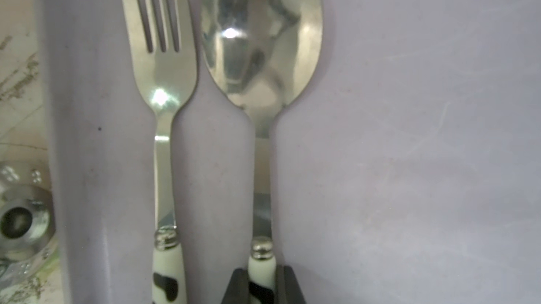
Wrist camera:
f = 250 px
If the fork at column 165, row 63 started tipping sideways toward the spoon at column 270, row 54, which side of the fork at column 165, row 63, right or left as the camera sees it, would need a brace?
Right.
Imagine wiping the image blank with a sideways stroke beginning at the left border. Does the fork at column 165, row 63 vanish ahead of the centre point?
Yes.
